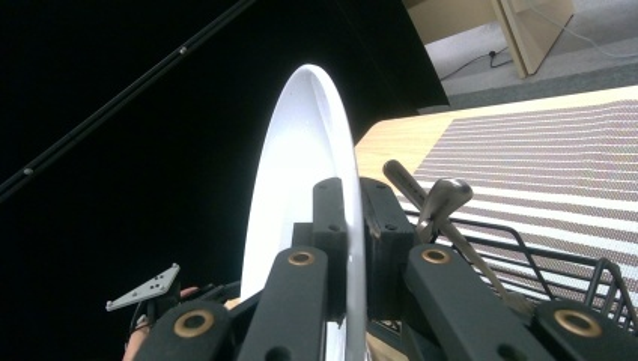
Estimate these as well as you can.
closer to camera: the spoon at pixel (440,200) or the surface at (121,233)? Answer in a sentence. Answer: Depth-wise, of the spoon at pixel (440,200) and the surface at (121,233), the nearer is the spoon at pixel (440,200).
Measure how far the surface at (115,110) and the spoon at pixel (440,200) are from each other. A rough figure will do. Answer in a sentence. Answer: The surface at (115,110) and the spoon at pixel (440,200) sit about 122 cm from each other.
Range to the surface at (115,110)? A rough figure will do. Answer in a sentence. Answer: In camera coordinates, the surface at (115,110) has a depth of 110 cm.
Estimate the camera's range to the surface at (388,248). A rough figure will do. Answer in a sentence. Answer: From the look of it, the surface at (388,248) is 7 cm from the camera.
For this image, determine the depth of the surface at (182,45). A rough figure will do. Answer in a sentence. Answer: In this image, the depth of the surface at (182,45) is roughly 120 cm.
